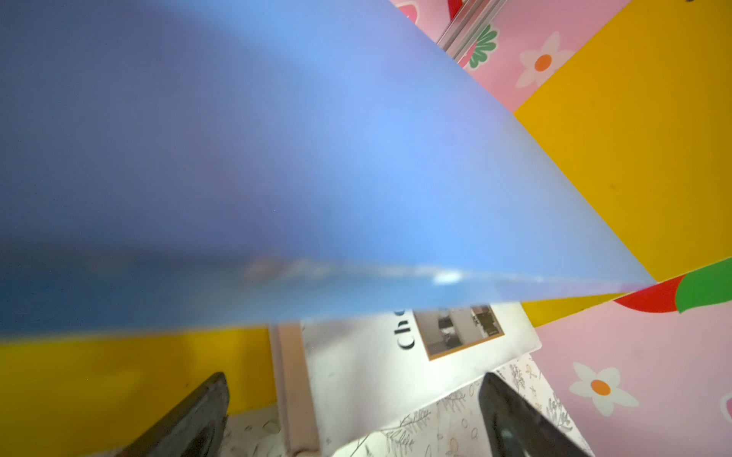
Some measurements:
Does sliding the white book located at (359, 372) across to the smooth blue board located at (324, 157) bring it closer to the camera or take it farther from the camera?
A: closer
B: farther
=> A
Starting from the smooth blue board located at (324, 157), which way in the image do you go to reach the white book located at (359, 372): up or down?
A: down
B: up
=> A
